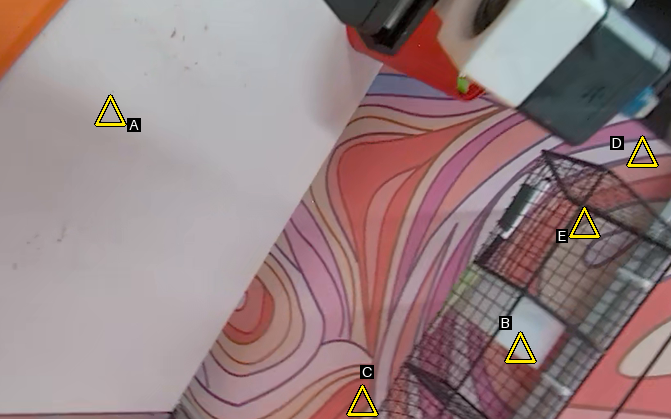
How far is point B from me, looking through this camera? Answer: Estimated at 0.530 m.
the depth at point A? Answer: I'd say 0.478 m.
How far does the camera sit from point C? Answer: Its depth is about 0.724 m.
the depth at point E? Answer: About 0.653 m.
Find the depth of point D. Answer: I'd estimate 0.664 m.
